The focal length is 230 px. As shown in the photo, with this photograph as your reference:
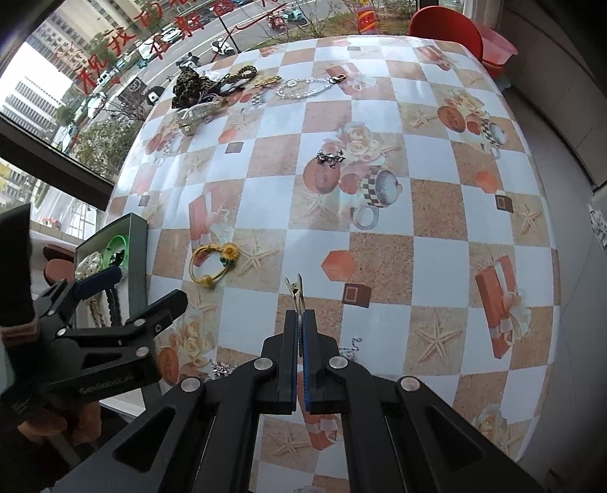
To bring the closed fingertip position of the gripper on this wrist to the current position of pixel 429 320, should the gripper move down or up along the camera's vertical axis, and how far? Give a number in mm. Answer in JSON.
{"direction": "down", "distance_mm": 20}

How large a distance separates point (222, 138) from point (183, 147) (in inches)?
3.15

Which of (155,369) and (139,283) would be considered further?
(139,283)

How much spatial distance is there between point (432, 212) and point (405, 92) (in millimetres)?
195

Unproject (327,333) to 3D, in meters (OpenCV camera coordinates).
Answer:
(0.028, 0.069, 0.207)

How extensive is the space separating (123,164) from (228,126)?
0.273 meters

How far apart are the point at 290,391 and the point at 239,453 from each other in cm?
3.1

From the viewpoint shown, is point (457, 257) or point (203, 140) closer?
point (457, 257)

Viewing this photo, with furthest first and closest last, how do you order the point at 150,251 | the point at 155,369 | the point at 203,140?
the point at 203,140, the point at 150,251, the point at 155,369

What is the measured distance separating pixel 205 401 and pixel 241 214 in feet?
0.731

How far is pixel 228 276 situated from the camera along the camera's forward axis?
246 mm

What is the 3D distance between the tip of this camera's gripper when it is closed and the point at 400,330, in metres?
0.115

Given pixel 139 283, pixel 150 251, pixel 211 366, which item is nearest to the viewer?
pixel 211 366

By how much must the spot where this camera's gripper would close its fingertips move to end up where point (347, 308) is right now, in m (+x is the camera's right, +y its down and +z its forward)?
(0.045, 0.009, 0.079)

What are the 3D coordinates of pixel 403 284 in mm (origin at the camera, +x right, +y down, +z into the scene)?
(98, 24, 199)

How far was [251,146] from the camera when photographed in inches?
11.06

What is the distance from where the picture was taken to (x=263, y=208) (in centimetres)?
25.3

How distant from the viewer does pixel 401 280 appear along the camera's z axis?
0.657ft

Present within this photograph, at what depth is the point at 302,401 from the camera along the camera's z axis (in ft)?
0.647

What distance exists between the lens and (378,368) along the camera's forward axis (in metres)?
0.188

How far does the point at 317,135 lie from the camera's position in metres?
0.259

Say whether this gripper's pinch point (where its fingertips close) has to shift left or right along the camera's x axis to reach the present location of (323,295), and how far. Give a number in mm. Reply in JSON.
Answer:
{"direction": "right", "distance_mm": 24}

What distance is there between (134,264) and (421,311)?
0.344 m

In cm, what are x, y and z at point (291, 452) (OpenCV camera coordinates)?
(-0.7, 20.5, 18.4)

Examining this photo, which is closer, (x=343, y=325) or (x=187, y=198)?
(x=343, y=325)

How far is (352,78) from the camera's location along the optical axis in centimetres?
27.2

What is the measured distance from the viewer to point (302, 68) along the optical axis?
0.305 metres
